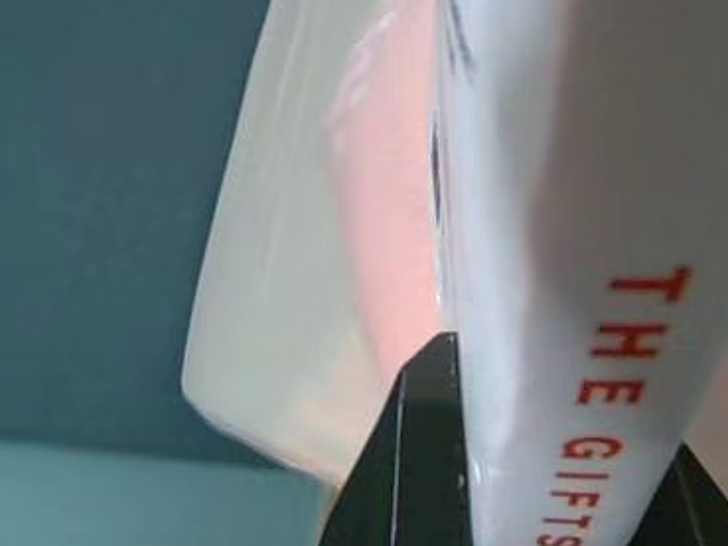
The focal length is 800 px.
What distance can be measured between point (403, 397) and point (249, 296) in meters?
0.76

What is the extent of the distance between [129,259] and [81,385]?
0.551ft

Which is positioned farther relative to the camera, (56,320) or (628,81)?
(56,320)

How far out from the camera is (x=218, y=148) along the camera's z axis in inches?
34.50

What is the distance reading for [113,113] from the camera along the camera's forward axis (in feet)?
2.81

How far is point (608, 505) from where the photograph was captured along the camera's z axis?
0.06m

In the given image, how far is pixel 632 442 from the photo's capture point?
2.32 inches

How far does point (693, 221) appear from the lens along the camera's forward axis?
0.06 m

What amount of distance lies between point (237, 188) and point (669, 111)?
83.8 centimetres

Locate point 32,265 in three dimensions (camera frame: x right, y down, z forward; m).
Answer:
(-0.348, -0.009, 0.886)

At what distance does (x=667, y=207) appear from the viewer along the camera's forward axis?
5.4 centimetres

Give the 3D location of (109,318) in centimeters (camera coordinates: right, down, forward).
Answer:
(-28.2, 5.0, 92.9)

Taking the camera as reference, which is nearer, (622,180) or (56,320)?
(622,180)

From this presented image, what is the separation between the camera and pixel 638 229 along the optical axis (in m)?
0.06

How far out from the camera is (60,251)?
2.905ft

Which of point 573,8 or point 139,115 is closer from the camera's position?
point 573,8

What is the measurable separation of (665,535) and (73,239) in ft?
2.88

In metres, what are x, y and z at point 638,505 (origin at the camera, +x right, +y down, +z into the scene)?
(0.022, 0.019, 0.063)

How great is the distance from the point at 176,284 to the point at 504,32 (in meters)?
0.90

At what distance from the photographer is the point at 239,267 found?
848mm
